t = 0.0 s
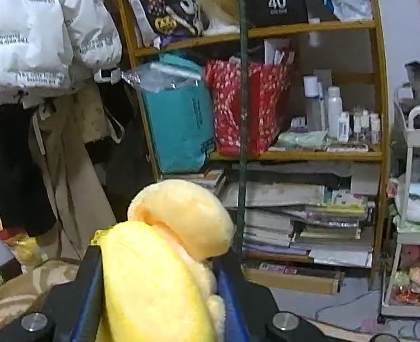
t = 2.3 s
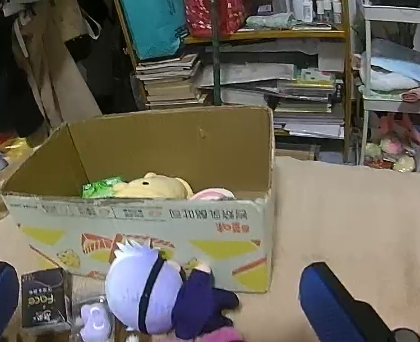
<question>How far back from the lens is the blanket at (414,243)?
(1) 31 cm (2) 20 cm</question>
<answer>(1)</answer>
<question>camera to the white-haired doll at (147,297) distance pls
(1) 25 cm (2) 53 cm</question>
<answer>(1)</answer>
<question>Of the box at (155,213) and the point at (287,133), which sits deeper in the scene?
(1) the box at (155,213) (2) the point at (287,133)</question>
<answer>(2)</answer>
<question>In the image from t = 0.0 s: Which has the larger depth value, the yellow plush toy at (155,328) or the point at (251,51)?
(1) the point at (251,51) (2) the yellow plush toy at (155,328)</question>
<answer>(1)</answer>
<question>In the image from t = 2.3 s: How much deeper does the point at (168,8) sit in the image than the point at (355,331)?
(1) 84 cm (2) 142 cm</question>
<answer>(1)</answer>
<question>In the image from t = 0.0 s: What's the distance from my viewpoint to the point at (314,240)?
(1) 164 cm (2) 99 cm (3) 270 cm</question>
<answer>(2)</answer>
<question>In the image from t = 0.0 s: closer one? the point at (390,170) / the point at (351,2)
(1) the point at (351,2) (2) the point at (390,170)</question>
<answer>(1)</answer>
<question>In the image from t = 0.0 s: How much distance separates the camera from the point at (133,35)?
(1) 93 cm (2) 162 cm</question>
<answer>(1)</answer>
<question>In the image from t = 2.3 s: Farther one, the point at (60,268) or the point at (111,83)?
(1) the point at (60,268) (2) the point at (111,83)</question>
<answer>(2)</answer>
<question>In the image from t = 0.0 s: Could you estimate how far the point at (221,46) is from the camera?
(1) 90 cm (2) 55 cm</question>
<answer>(1)</answer>
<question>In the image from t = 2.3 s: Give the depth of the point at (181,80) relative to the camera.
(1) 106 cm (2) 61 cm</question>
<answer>(1)</answer>
